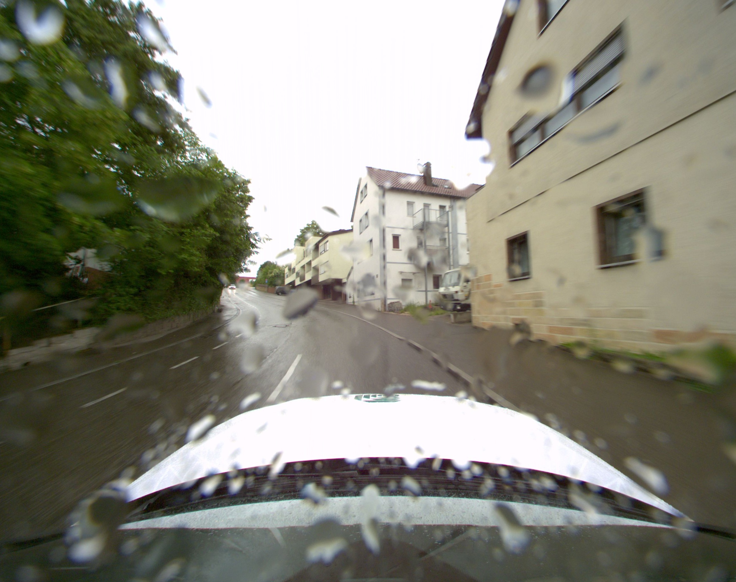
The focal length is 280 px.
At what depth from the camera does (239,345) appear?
837cm

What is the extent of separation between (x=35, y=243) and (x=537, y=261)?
10.4 m

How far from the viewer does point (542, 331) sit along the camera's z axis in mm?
6776

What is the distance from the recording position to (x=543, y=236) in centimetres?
678

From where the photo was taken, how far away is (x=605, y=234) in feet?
17.7

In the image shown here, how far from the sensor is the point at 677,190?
4231 mm

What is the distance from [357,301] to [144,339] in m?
17.0

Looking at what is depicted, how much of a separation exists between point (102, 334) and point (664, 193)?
13.2 m

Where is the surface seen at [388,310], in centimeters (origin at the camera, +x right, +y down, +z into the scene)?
(107, 145, 1916)

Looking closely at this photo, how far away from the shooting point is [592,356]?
5.25 m

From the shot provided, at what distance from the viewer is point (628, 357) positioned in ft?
15.5

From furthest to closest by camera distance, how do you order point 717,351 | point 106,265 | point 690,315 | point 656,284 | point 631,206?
point 106,265 → point 631,206 → point 656,284 → point 690,315 → point 717,351

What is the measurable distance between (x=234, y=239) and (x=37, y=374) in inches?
381

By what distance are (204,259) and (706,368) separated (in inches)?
561

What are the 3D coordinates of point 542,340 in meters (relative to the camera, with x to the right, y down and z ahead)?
(4.15, 1.24, 6.75)

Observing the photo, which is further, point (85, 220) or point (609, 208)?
point (85, 220)

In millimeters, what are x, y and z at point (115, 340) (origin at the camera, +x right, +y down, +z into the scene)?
(-7861, 1530, 8410)

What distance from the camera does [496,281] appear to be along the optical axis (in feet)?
28.1

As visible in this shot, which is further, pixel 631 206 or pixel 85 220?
pixel 85 220

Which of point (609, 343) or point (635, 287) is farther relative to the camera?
point (609, 343)

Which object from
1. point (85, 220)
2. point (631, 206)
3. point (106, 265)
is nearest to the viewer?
point (631, 206)

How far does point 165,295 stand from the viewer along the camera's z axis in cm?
1096

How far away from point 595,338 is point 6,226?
11.3 m
